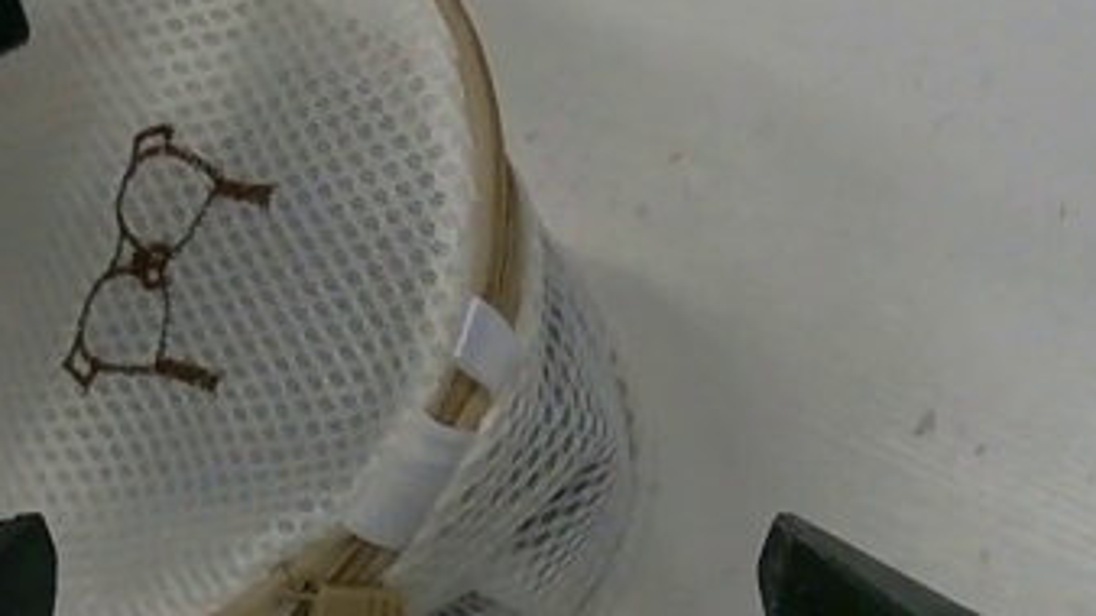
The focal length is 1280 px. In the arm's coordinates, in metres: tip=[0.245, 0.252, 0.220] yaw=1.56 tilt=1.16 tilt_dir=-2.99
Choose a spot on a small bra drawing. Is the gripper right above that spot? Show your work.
Small bra drawing: at (141, 264)
Going straight down, the gripper lands at: (684, 602)
Gap right in the image: about -0.079 m
Gap up in the image: about 0.059 m
Image right, in the arm's axes = (cos(yaw), sin(yaw)) = (cos(1.56), sin(1.56)) = (0.011, 1.000)
Image up, in the arm's axes = (-sin(yaw), cos(yaw)) = (-1.000, 0.011)
Move = gap right * image right + gap up * image up = -0.079 * (0.011, 1.000) + 0.059 * (-1.000, 0.011) = (-0.060, -0.078) m
Goal = tip + move = (0.245, 0.252) + (-0.060, -0.078) = (0.185, 0.174) m
Length of the move = sqrt((-0.060)^2 + (-0.078)^2) = 0.098 m
Lined up (within 0.02 m)? 0.098 >= 0.02, so no
